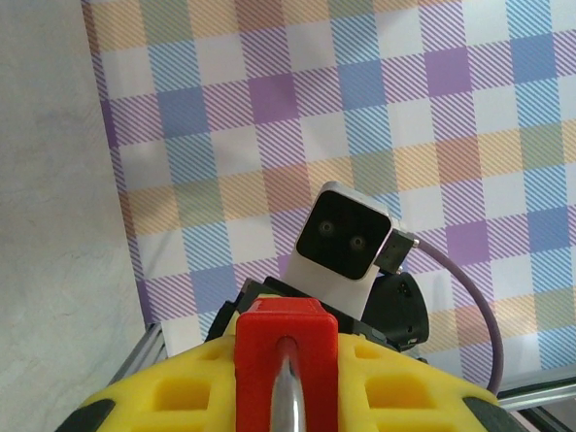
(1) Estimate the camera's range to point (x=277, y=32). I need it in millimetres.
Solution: Estimated at 724 millimetres.
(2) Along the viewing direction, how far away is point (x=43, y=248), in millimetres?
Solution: Maybe 395 millimetres.
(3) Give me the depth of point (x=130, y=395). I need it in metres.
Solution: Looks like 0.067 metres.
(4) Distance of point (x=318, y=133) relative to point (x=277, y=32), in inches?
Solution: Roughly 8.1 inches.
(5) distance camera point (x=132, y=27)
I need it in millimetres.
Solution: Approximately 701 millimetres.
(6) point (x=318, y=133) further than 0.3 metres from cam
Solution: yes
